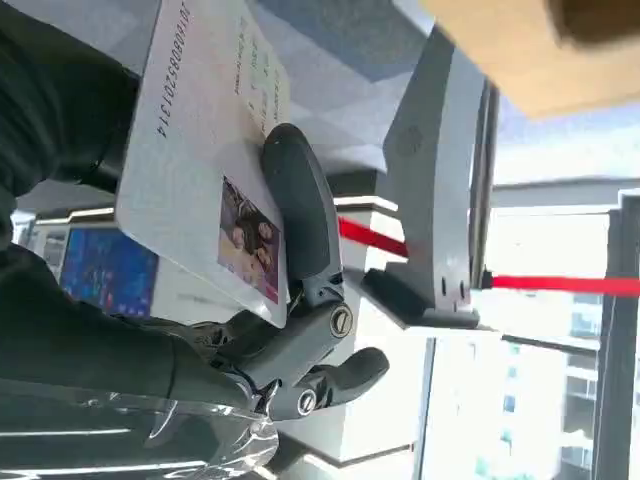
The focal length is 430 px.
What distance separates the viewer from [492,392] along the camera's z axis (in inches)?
124.67

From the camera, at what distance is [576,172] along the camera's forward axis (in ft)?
8.433

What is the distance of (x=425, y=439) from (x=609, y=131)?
8.231 ft

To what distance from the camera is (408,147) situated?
1235mm

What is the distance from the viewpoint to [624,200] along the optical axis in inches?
105.53

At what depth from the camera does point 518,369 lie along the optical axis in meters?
3.071

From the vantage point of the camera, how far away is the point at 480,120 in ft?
4.694

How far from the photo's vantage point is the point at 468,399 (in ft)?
10.692

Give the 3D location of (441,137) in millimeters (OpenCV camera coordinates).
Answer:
(330, -279, 1182)

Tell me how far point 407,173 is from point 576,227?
2.150 m

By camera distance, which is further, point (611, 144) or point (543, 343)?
point (543, 343)

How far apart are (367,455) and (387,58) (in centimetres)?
251.3

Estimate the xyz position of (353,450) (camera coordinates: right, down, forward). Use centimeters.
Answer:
(22.0, 139.7, 284.9)

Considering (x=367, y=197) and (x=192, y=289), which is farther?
(x=192, y=289)

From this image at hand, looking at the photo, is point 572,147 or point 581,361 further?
point 581,361

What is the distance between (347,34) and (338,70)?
26.1cm

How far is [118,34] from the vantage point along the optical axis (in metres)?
1.868

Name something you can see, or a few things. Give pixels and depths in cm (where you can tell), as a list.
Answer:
- white card (210, 150)
- grey sensor post (425, 171): 118.3 cm
